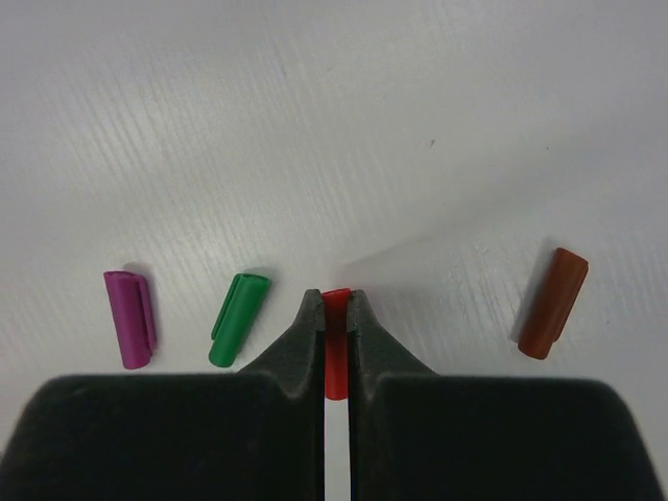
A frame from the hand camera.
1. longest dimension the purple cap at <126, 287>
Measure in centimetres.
A ruler laid along the purple cap at <126, 287> would read about 4.1 cm.
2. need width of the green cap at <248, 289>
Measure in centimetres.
The real-world width of the green cap at <248, 289> is close to 1.4 cm.
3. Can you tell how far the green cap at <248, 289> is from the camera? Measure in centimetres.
The distance from the camera to the green cap at <248, 289> is 15.9 cm.
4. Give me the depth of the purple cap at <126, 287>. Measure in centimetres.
The purple cap at <126, 287> appears at a camera distance of 16.5 cm.
